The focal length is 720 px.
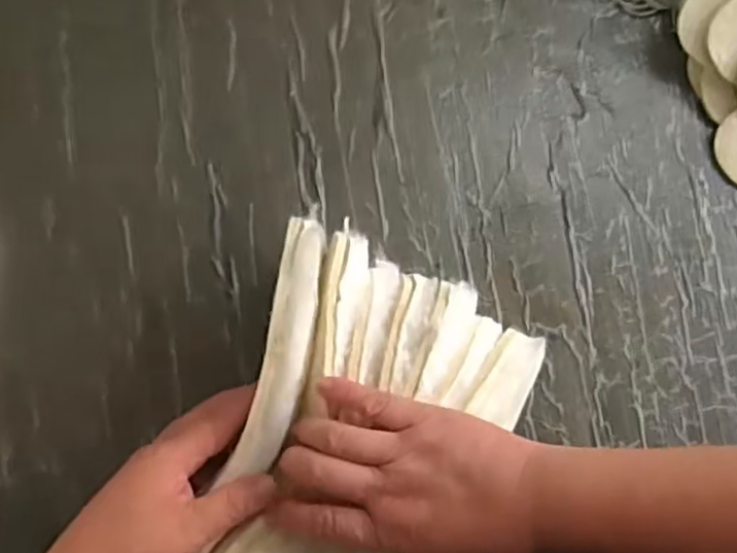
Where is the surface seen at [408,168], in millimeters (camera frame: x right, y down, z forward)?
(31, -78, 522)

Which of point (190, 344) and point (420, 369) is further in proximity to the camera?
point (190, 344)

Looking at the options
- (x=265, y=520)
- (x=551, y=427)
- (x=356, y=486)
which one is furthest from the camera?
(x=551, y=427)

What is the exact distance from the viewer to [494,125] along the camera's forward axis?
52.7 centimetres

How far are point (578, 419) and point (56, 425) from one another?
35.0 centimetres

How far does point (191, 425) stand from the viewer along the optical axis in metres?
0.428

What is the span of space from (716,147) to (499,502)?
1.081 feet

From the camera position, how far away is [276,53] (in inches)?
21.10

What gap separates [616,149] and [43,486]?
455 mm

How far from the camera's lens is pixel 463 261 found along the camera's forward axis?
51.5 cm

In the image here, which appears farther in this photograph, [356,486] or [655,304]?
[655,304]

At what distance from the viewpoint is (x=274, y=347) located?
0.411m

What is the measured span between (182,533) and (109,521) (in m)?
0.036

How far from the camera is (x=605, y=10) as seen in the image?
1.754 feet

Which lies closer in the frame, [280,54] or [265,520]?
[265,520]

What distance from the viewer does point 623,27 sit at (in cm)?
53.4

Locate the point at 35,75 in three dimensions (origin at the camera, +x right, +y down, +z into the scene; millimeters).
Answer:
(-225, -138, 534)

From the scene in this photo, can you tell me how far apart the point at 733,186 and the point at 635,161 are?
77mm

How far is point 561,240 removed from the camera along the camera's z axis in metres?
0.514

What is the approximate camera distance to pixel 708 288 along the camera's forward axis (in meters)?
0.508

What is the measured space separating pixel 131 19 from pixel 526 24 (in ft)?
0.930

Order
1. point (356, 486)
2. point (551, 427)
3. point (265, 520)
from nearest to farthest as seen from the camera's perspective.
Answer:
point (356, 486) → point (265, 520) → point (551, 427)

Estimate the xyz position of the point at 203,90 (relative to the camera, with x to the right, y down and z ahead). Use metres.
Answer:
(-0.113, -0.131, 0.531)
